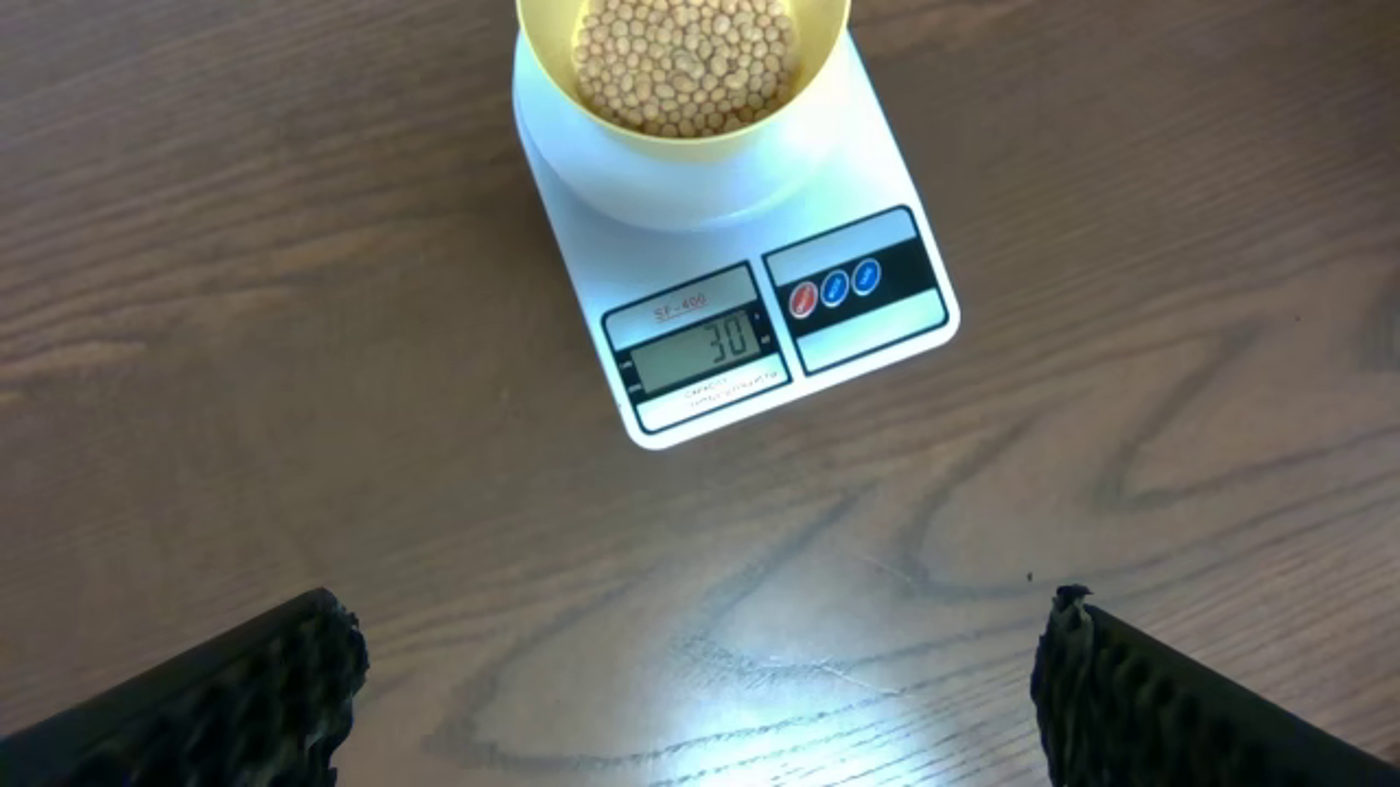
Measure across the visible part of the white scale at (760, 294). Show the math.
Physical size ≈ 15.0 cm
Edges: (564, 254), (890, 136)
Apparent size = sqrt((890 - 564)^2 + (254 - 136)^2) = 347 px
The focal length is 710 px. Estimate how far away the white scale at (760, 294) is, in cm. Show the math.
Depth = focal length * physical size / apparent size = 710 * 15.0 / 347 = 30.7 cm
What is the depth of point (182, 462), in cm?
31.9
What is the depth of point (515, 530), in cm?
31.5
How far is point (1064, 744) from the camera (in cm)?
9.0
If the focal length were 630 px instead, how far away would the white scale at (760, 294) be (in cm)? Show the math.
Depth = focal length * physical size / apparent size = 630 * 15.0 / 347 = 27.2 cm
